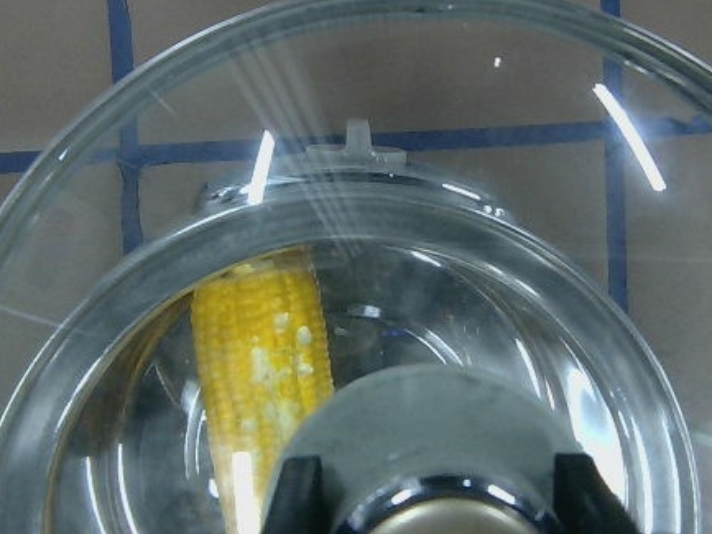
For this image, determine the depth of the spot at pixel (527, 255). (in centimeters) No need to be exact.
It's about 25 centimeters away.

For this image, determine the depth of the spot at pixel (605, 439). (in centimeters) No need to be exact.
It's about 28 centimeters away.

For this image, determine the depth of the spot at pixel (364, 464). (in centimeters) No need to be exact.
It's about 15 centimeters away.

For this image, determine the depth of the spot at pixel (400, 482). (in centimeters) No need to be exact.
It's about 14 centimeters away.

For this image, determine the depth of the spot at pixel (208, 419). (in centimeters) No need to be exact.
It's about 30 centimeters away.

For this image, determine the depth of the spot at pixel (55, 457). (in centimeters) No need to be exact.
It's about 22 centimeters away.

